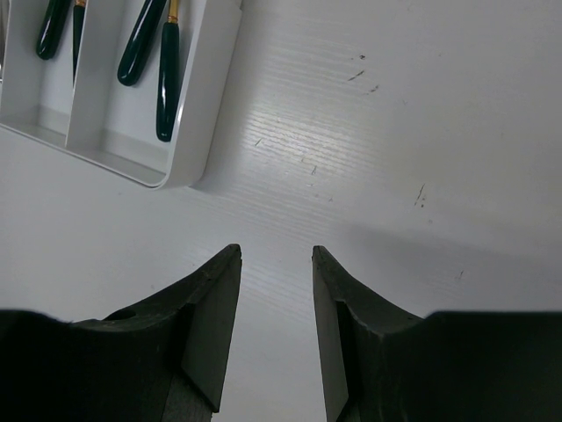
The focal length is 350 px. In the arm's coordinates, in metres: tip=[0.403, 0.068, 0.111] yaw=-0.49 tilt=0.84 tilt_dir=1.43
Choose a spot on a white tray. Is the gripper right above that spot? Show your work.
White tray: pixel (100, 120)
Going straight down, the gripper lands at: (330, 223)
Gap right in the picture ≈ -0.198 m
Gap up in the picture ≈ 0.079 m
Picture right, in the arm's axes = (cos(yaw), sin(yaw)) = (cos(-0.49), sin(-0.49)) = (0.882, -0.471)
Picture up, in the arm's axes = (-sin(yaw), cos(yaw)) = (0.471, 0.882)
Move = gap right * picture right + gap up * picture up = -0.198 * (0.882, -0.471) + 0.079 * (0.471, 0.882) = (-0.137, 0.163) m
Goal = tip + move = (0.403, 0.068) + (-0.137, 0.163) = (0.266, 0.231) m
Length of the move = sqrt((-0.137)^2 + 0.163^2) = 0.213 m
Lined up (within 0.02 m)? 0.213 >= 0.02, so no
